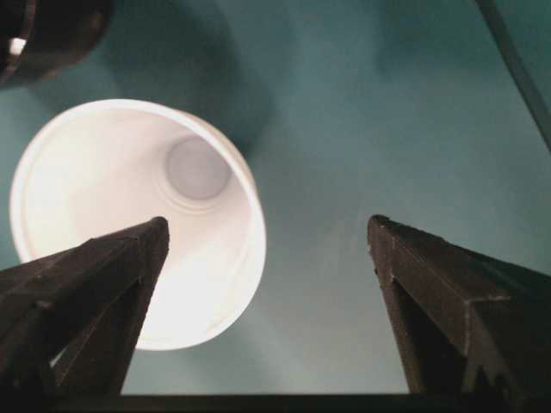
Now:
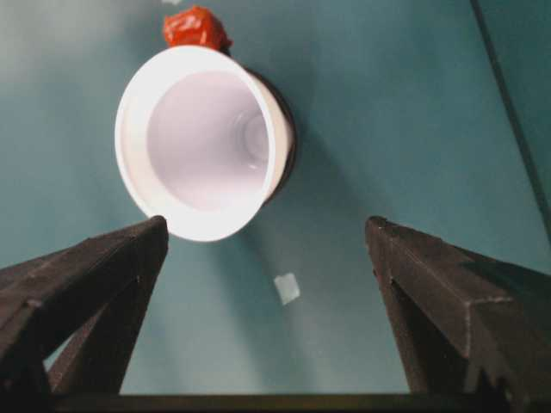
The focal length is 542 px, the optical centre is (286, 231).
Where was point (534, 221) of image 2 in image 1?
[483, 15]
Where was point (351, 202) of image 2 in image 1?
[208, 47]
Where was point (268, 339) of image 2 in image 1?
hidden
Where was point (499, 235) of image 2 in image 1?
[434, 48]
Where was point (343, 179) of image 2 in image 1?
[187, 15]
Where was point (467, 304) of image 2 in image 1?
on the gripper
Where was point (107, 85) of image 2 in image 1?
out of view
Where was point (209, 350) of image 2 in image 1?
hidden
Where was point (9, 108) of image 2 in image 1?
out of view
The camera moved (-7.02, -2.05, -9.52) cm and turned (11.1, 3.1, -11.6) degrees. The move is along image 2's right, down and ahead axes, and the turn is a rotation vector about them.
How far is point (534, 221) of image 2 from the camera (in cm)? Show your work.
In image 1: (483, 15)
Lens distortion: small
With the camera's turn undone = (483, 15) rotated by (-11.1, -3.1, 11.6) degrees = (468, 169)
Parallax in x = 468 - 534 = -66 px
Pixels from centre = 468 - 286 = 182 px
Depth = (focal length × move right - pixels from centre × move ahead) / parallax = (542 × (-7.02) - 182 × (-9.52)) / (-66) = (-3804.84 - (-1732.64)) / (-66) = -2072.2 / (-66) = 31.4 cm
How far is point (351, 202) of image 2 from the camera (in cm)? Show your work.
In image 1: (208, 47)
Lens distortion: small
With the camera's turn undone = (208, 47) rotated by (-11.1, -3.1, 11.6) degrees = (209, 143)
Parallax in x = 209 - 351 = -142 px
Pixels from centre = 209 - 286 = -77 px
Depth = (focal length × move right - pixels from centre × move ahead) / parallax = (542 × (-7.02) - (-77) × (-9.52)) / (-142) = (-3804.84 - 733.04) / (-142) = -4537.88 / (-142) = 32.0 cm
